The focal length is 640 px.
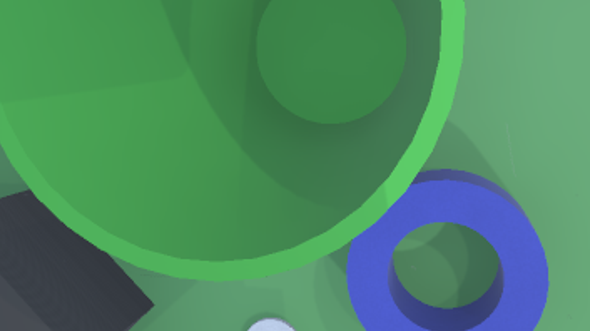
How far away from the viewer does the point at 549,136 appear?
0.601 feet

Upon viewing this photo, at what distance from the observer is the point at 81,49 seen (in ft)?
0.392

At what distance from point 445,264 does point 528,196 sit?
0.033 m

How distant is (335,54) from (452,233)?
65 mm

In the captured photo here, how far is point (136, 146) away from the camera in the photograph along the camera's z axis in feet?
0.408

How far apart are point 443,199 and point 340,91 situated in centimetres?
4.5

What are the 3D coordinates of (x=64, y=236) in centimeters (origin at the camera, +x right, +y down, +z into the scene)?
(-7.4, 2.3, 21.2)

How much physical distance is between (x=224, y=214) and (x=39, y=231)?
0.366 feet

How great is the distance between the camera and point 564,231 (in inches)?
7.33

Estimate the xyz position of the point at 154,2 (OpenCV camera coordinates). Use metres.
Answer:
(-0.030, -0.035, 0.139)

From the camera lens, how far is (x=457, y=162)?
190 mm

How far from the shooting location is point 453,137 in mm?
190

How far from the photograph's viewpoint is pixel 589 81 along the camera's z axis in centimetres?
17.8

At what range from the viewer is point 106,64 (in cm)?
12.6
